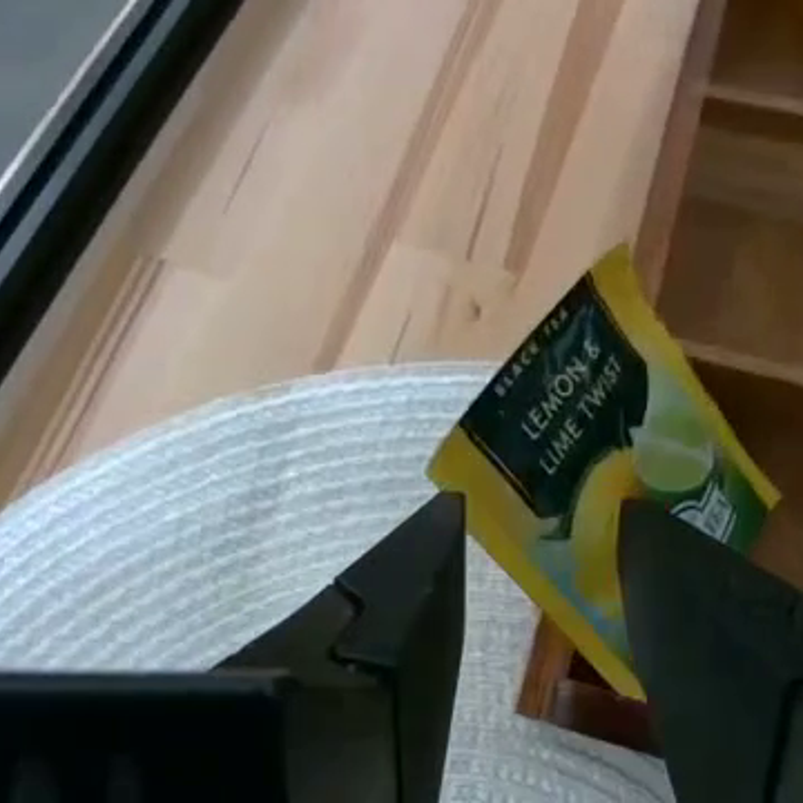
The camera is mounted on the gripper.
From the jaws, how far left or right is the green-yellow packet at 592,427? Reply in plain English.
It's 0.7 cm right.
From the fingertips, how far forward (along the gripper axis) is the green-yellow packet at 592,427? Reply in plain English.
2.1 cm more.
